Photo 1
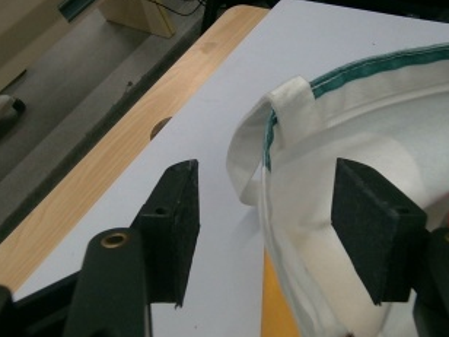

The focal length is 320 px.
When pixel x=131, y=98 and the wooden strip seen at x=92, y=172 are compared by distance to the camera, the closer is the wooden strip seen at x=92, y=172.
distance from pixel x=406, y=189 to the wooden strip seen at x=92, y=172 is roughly 0.349 m
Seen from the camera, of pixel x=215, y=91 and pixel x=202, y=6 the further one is pixel x=202, y=6.
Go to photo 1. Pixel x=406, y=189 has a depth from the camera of 0.187 m.
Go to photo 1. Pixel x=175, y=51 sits 1.493 m from the camera.
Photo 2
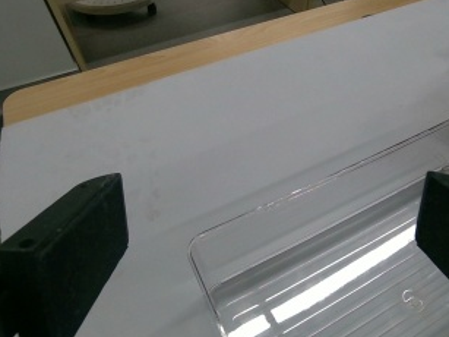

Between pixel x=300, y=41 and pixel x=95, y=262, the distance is 0.424 m.
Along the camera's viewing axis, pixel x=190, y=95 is 0.370 m out.
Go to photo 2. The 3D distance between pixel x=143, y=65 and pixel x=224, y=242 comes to 0.301 m.
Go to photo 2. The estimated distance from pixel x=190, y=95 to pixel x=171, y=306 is 0.232 m.
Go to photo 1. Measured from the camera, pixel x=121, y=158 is 0.401 m away.
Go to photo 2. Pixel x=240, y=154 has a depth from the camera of 0.311 m.
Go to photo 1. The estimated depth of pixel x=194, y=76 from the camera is 0.440 m.
